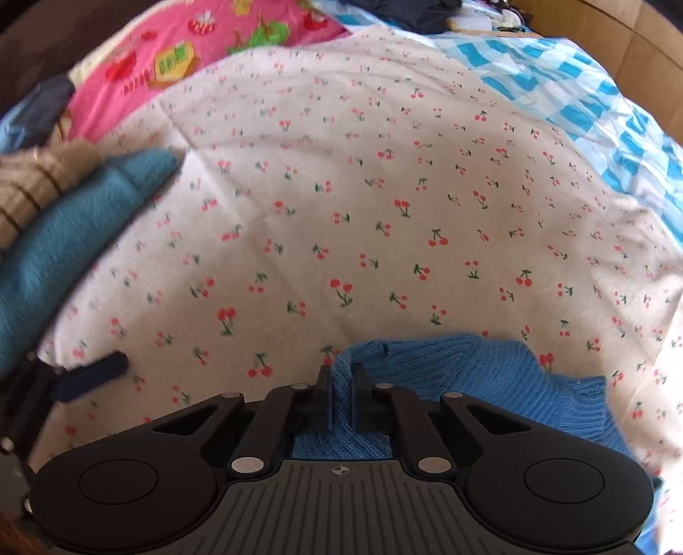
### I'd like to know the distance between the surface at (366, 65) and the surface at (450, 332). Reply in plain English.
It's about 355 millimetres.

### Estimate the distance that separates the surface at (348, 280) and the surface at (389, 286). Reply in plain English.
My estimate is 27 millimetres.

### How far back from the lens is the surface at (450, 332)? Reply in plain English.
The surface at (450, 332) sits about 188 millimetres away.

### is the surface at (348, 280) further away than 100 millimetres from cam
yes

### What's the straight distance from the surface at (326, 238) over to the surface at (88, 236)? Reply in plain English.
It's about 204 millimetres.

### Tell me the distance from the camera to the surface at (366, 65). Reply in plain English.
335 millimetres.

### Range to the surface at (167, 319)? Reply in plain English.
The depth is 189 millimetres.

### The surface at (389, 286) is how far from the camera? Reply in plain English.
The surface at (389, 286) sits about 201 millimetres away.

